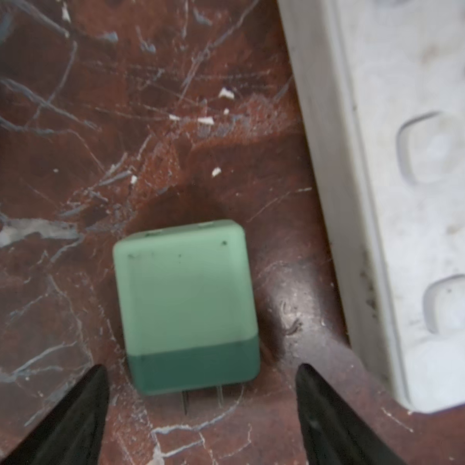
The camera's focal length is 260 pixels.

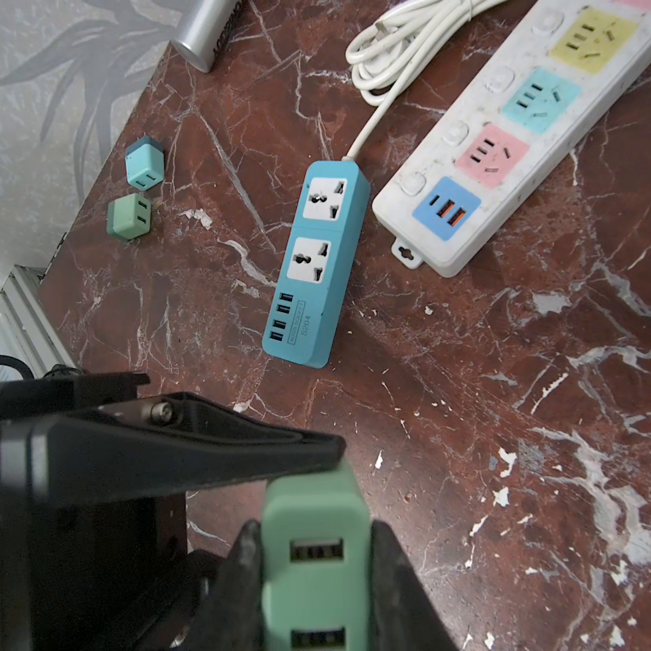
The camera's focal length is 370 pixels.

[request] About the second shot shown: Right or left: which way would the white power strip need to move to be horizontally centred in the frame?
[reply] left
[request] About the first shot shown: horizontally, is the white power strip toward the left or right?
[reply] right
